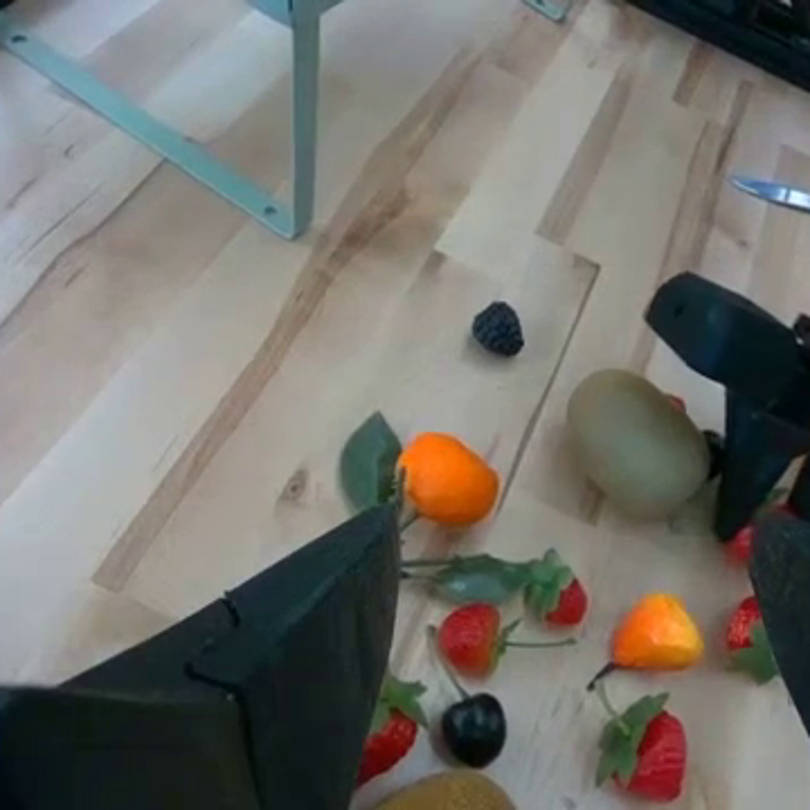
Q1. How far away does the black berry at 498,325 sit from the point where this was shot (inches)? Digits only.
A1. 14.1

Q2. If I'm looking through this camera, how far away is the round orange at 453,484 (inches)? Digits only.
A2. 11.3

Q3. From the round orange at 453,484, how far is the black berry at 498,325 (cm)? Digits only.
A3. 10.2

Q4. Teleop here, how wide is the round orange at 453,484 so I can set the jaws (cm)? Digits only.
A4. 4.2

